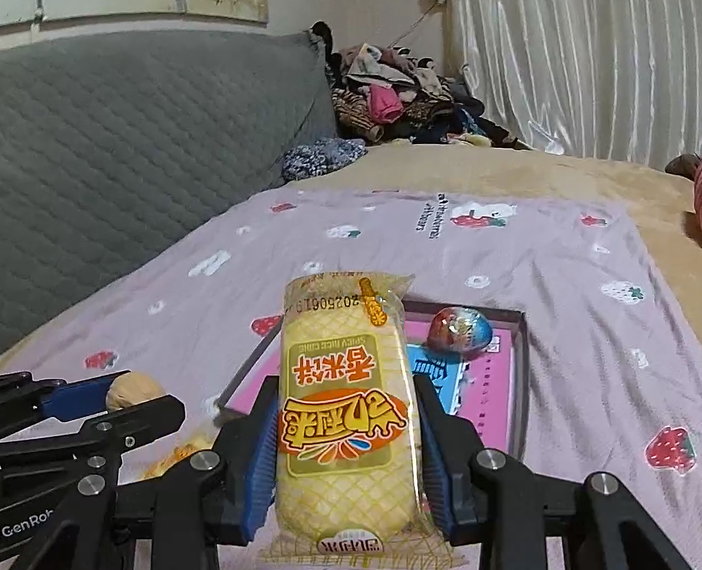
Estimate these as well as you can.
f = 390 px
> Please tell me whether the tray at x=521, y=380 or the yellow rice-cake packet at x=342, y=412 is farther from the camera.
the tray
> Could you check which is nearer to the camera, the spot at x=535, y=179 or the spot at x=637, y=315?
the spot at x=637, y=315
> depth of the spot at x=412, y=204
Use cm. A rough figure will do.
approximately 90cm
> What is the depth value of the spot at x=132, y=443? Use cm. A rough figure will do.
approximately 14cm
